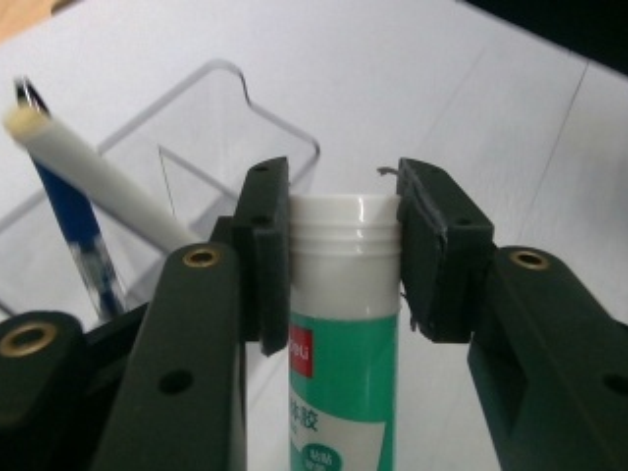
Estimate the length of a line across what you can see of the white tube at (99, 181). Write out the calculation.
True size ≈ 1.3 cm
Edge pixels: (88, 198), (110, 168)
Size in pixels = √((110 - 88)² + (198 - 168)²) = 37 px
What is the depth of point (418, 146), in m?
0.326
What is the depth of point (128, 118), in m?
0.295
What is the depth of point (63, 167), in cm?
13.1
